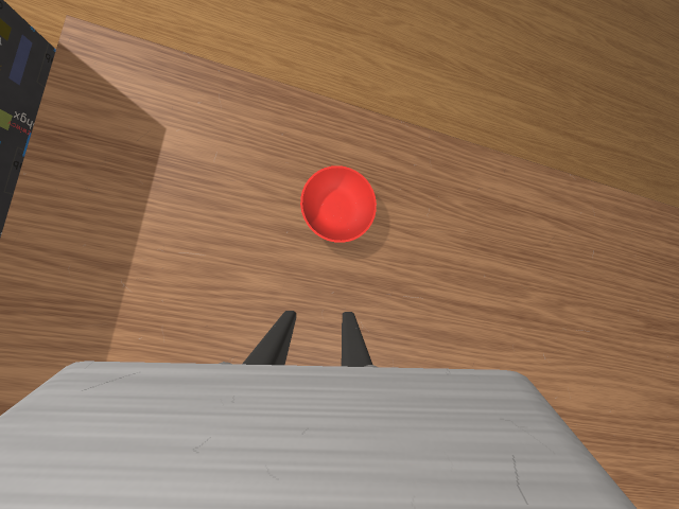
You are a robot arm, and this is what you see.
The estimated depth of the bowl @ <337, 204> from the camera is 434 mm.
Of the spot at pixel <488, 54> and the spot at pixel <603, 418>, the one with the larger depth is the spot at pixel <488, 54>.
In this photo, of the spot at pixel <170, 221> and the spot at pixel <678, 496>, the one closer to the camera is the spot at pixel <170, 221>.
